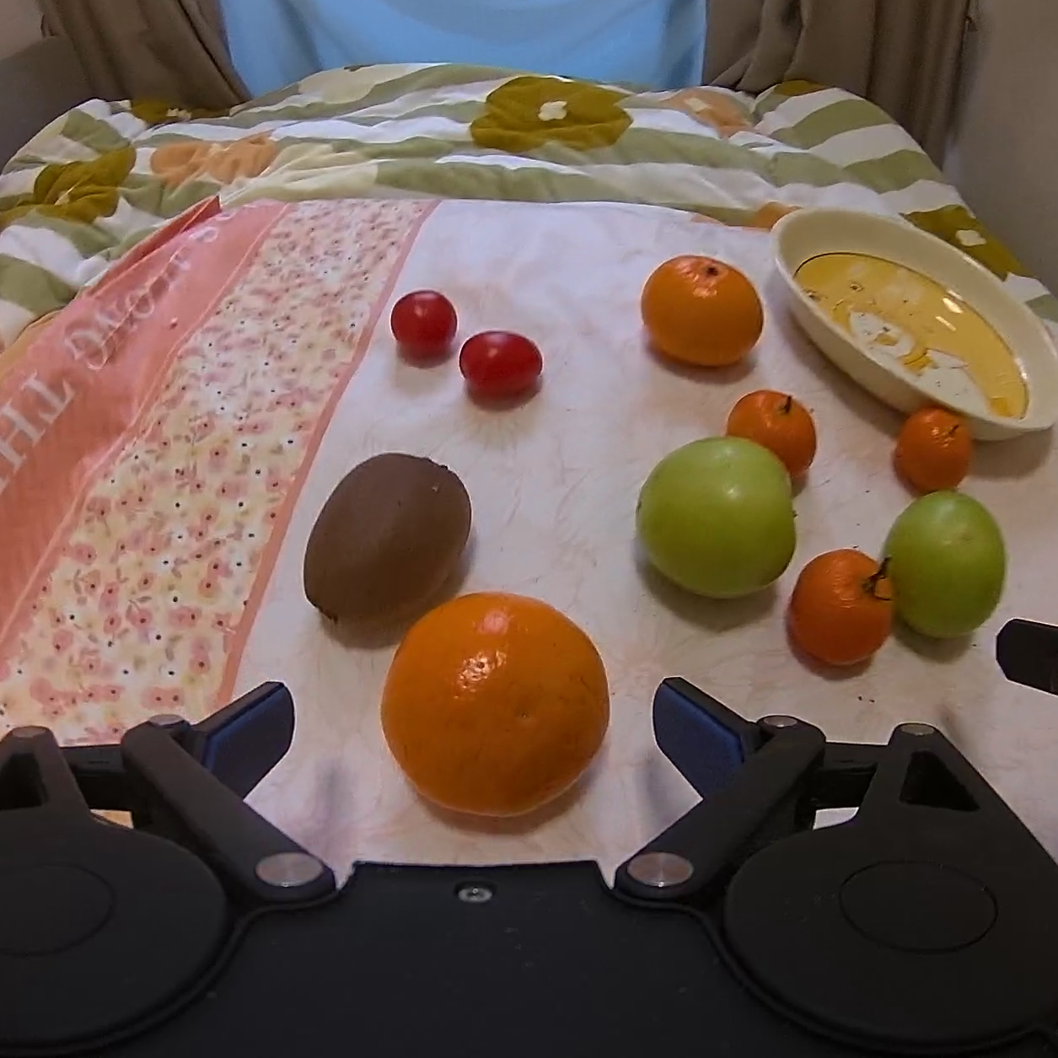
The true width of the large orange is 5.9cm.
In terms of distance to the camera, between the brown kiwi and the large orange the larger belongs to the brown kiwi.
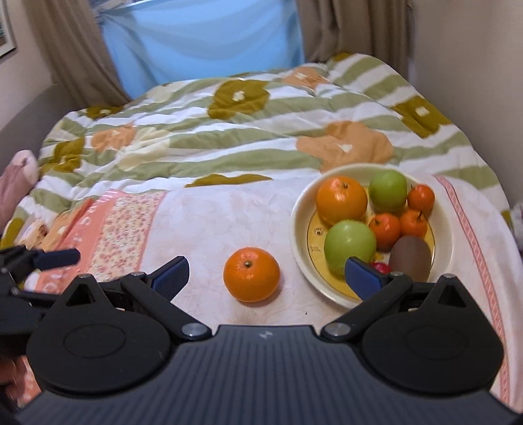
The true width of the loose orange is 5.7cm.
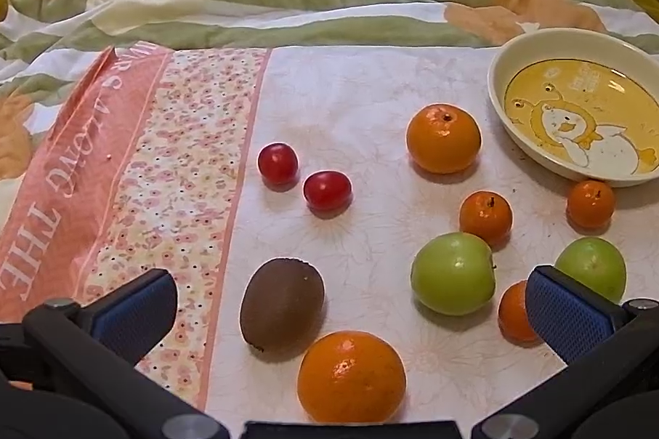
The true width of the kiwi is 5.3cm.
